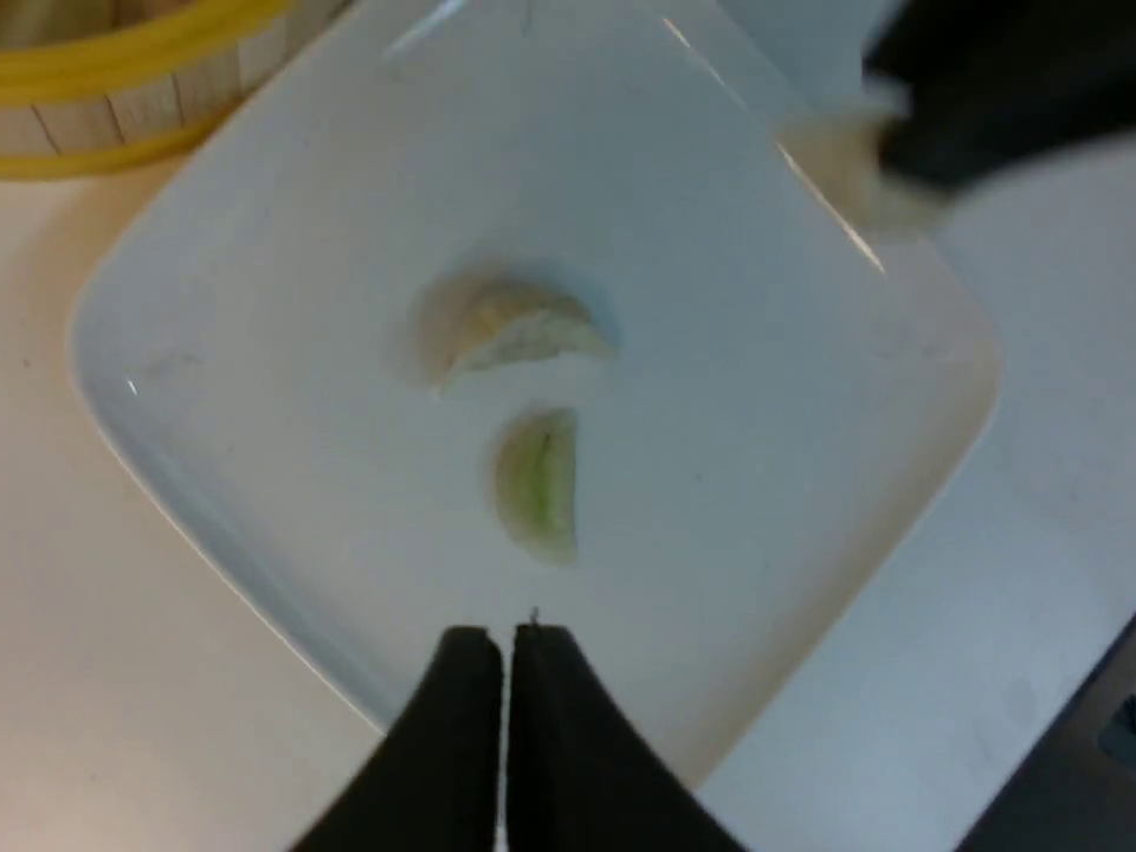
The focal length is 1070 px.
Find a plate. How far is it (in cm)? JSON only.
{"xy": [525, 140], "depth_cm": 34.7}
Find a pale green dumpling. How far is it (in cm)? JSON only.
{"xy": [536, 457], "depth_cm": 33.7}
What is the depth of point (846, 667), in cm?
36.2
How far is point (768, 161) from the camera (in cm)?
36.8
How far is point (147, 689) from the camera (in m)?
0.309
